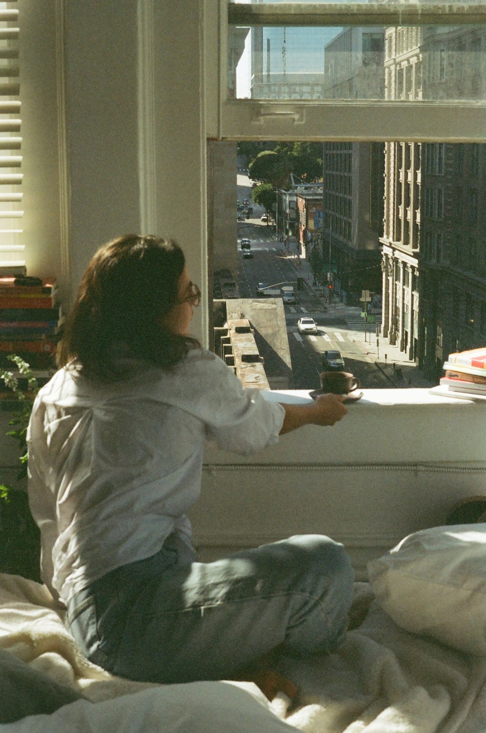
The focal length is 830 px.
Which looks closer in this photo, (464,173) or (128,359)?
(128,359)

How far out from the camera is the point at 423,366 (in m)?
2.68

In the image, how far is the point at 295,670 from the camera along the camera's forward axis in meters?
1.80

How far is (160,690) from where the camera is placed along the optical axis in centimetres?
127

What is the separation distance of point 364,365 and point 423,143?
72cm

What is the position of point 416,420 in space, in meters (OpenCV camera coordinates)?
(0.53, 0.17, 2.53)

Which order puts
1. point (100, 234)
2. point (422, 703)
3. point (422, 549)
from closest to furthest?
point (422, 703) < point (422, 549) < point (100, 234)

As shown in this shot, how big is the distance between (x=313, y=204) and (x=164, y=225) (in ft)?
1.56

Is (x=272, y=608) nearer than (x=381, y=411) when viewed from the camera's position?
Yes

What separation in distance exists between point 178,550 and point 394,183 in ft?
4.56

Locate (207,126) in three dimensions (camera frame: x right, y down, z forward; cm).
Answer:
(-11, -75, 259)

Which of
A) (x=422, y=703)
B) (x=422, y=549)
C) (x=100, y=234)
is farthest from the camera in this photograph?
(x=100, y=234)

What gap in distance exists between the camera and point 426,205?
2508mm

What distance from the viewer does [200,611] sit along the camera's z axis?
1644 mm

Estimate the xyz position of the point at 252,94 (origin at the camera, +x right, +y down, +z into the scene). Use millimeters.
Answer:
(31, -852, 2584)

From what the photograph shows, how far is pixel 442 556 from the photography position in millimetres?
1892

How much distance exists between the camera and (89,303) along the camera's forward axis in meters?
1.74

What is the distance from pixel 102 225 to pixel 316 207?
26.5 inches

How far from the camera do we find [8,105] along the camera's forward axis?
251 centimetres

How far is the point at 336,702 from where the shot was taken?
166 centimetres

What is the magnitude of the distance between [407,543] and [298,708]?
1.65ft

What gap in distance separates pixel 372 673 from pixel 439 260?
1.33 meters

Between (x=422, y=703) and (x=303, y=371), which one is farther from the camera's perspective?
(x=303, y=371)
